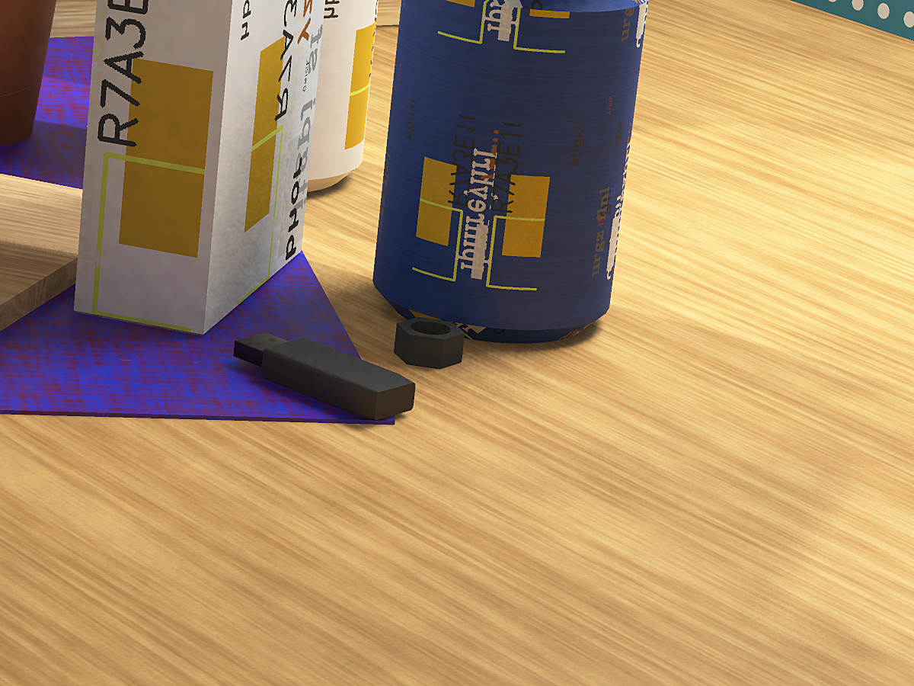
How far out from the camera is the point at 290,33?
91.4 centimetres

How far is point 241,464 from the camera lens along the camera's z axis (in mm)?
801

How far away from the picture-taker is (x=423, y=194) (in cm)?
90.0

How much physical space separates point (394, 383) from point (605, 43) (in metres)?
0.115

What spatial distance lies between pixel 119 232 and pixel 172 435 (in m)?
0.087

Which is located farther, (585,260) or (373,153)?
(373,153)

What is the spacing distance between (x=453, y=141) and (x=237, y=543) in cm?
17.6

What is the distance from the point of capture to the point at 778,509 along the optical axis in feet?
2.660

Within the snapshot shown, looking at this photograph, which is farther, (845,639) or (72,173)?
(72,173)

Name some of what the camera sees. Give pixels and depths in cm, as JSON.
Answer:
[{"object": "nut", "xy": [429, 343], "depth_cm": 88.2}]

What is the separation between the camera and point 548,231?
2.941 feet

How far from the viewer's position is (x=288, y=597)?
72.7 centimetres

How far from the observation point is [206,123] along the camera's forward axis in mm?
867

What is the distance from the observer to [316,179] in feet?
3.348

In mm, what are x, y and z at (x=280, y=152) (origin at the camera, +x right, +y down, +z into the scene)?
(-49, -53, 925)

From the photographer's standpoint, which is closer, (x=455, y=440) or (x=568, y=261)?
(x=455, y=440)

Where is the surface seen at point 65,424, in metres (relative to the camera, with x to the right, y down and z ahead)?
(-0.096, 0.020, 0.814)

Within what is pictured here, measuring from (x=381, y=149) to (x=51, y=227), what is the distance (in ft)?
0.586
